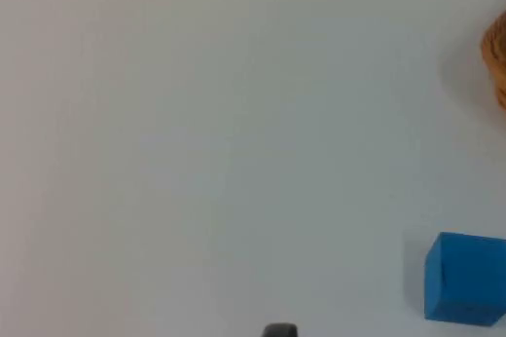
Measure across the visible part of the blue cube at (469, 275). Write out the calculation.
Physical size ≈ 6.4 cm
Edges: (465, 324), (473, 235)
Size in pixels = √((473 - 465)² + (324 - 235)²) = 89 px
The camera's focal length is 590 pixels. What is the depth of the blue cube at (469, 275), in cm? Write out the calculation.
Depth = focal length · physical size / size in pixels = 590 · 6.4 / 89 = 42.4 cm
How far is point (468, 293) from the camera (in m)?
0.40
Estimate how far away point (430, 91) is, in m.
0.55
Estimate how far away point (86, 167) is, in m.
0.48
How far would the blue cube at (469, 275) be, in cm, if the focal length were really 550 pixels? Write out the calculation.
Depth = focal length · physical size / size in pixels = 550 · 6.4 / 89 = 39.6 cm
